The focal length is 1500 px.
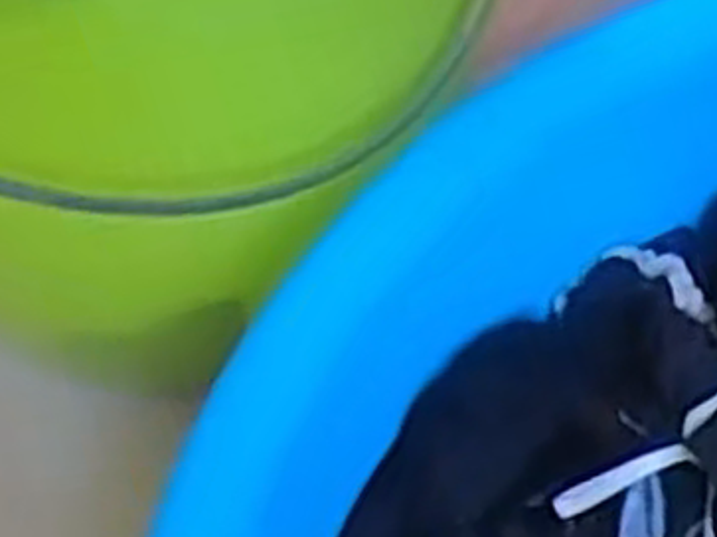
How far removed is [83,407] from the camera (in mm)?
607

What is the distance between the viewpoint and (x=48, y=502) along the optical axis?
1.975ft

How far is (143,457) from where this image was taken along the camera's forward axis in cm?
59.8

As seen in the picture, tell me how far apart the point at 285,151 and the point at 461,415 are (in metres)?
0.101

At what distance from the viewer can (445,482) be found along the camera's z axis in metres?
0.471

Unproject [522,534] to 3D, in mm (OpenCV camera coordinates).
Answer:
(53, 86, 480)

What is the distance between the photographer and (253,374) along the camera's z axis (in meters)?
0.451

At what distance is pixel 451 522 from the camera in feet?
1.529

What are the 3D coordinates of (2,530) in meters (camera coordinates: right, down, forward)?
(-0.138, 0.103, 0.603)

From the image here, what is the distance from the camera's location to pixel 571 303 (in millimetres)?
507

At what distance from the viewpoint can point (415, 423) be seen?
1.566 feet

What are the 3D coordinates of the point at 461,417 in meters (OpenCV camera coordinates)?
(0.033, 0.048, 0.479)

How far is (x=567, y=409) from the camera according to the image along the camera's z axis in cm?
48.5
